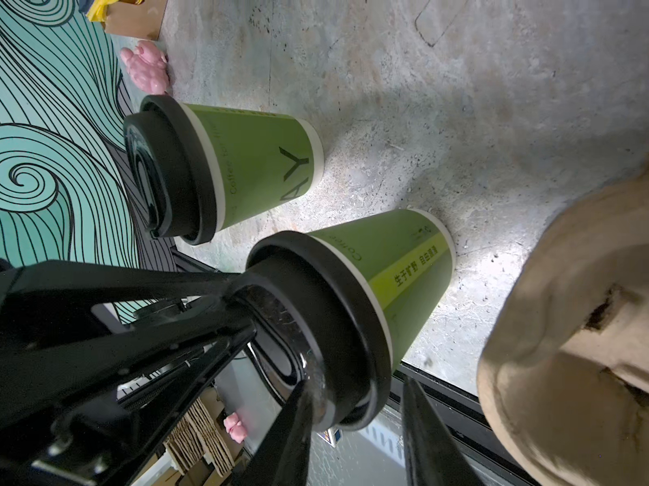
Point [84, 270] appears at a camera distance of 12.7 centimeters.
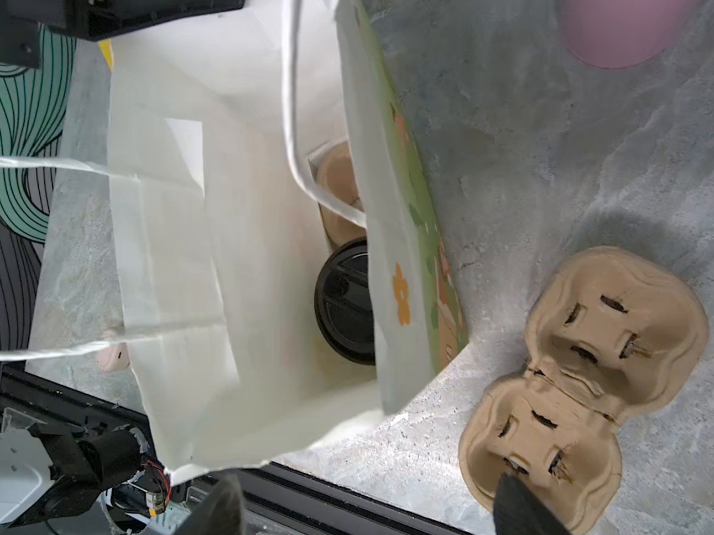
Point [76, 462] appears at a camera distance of 39.6 centimeters.
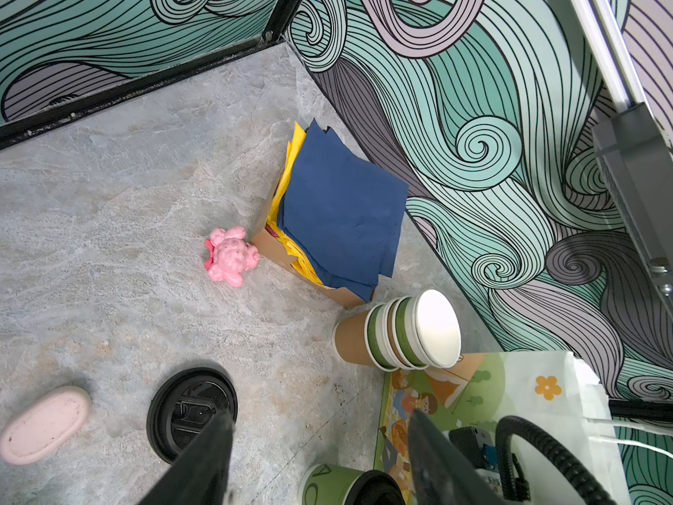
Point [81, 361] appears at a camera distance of 25.6 centimeters.
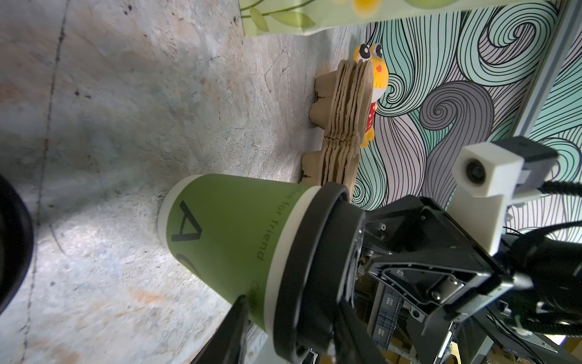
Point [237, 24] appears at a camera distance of 16.4 centimeters.
